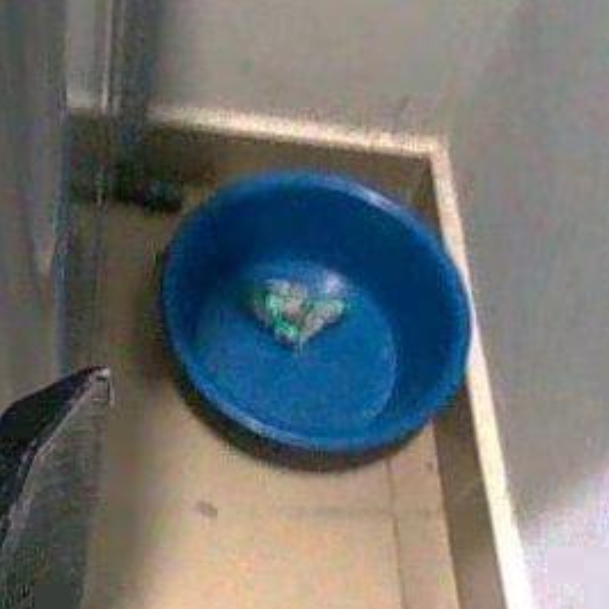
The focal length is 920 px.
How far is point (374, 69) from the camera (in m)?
0.842
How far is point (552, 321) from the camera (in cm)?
64.1
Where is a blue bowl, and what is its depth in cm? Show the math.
Pixel: (369, 381)
Endpoints: (163, 312), (468, 312)
Span in the image = 468 − 163 = 305 px
Actual span ≈ 25.7 cm
Distance from the camera = focal length × actual span ÷ span in the image = 920 × 25.7 ÷ 305 = 77.5 cm
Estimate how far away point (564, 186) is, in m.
0.635
